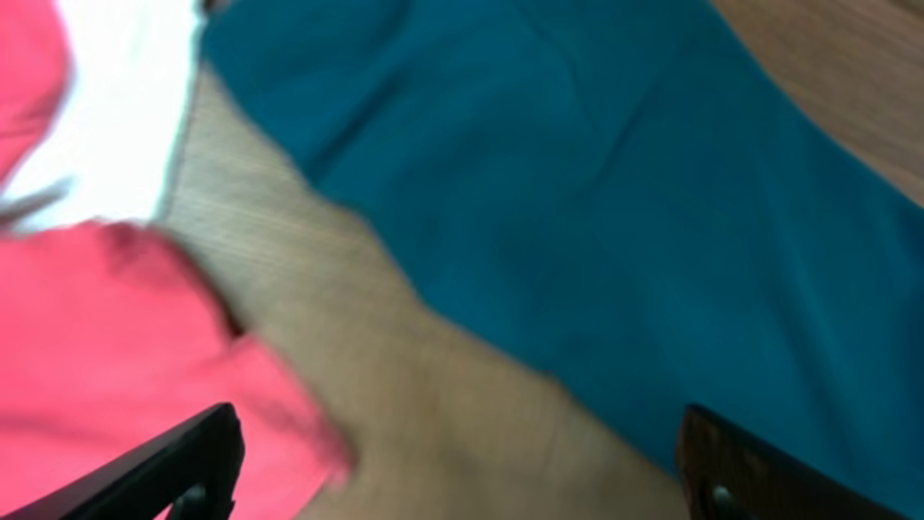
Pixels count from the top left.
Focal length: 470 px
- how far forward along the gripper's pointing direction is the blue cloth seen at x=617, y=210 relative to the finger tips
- 15.3cm
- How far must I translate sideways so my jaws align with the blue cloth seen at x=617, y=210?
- 7.9cm to the right
